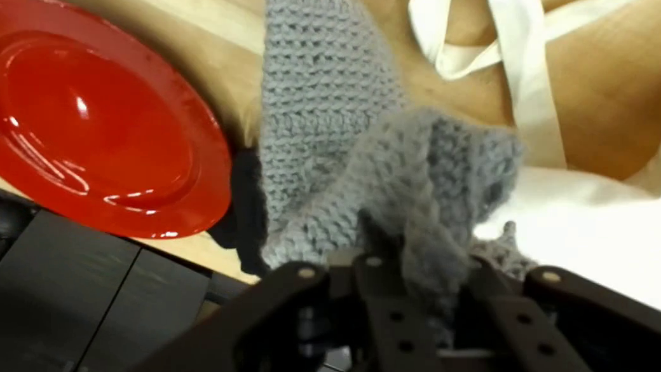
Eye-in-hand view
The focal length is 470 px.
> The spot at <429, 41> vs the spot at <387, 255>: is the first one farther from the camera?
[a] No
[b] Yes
b
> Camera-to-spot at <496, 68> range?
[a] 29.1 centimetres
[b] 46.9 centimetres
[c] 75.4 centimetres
a
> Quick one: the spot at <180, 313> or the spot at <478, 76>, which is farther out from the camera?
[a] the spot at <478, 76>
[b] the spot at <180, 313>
b
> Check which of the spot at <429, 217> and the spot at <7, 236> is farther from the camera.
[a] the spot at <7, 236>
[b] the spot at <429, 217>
a
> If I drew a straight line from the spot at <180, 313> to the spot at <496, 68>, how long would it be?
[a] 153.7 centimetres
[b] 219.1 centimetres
b
